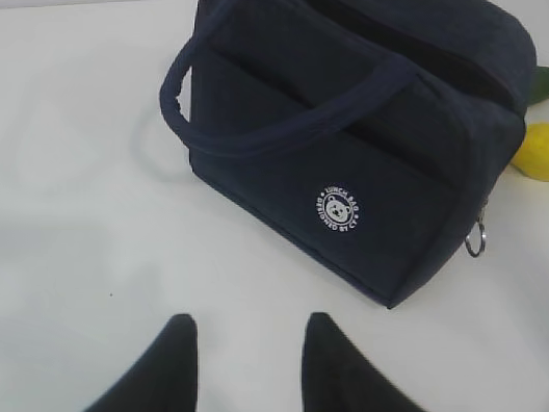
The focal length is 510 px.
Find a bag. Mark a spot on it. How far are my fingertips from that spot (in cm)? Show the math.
Where the fingertips would meet: at (251, 366), depth: about 12.0 cm
Bag: at (355, 138), depth: about 33.2 cm
Ahead = object depth - fingertip depth = 33.2 - 12.0 = 21.2 cm
Right of the fingertips: about 7.2 cm
Down from the fingertips: about -8.5 cm
Straight-line distance = sqrt(ahead^2 + right^2 + down^2) = sqrt(21.2^2 + 7.2^2 + (-8.5)^2) = 23.9 cm
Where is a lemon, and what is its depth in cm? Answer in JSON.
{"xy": [547, 152], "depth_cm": 49.8}
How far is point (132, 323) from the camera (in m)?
0.404
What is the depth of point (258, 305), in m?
0.415
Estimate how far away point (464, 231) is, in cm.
33.6
